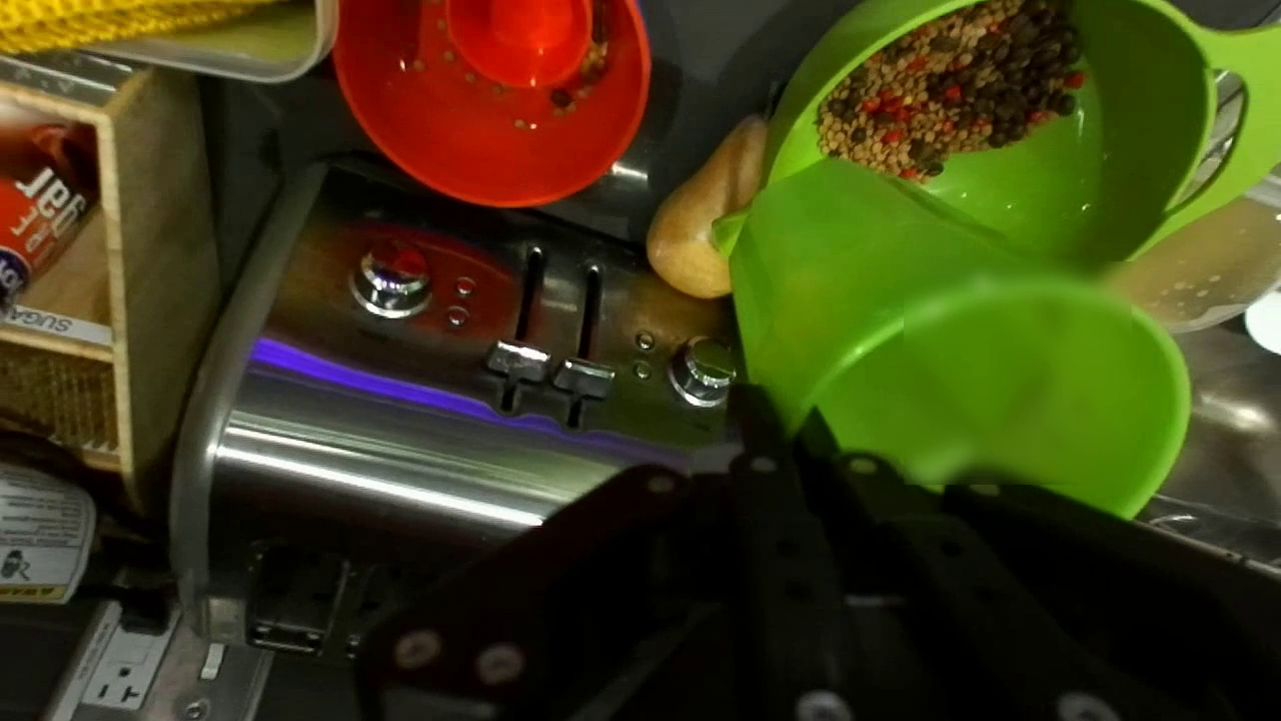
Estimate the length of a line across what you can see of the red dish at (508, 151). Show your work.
Physical size ≈ 13.6 cm
Edges: (349, 103), (646, 103)
Apparent size = 646 - 349 = 297 px
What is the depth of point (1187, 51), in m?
0.282
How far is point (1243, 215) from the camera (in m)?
0.541
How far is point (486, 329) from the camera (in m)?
0.370
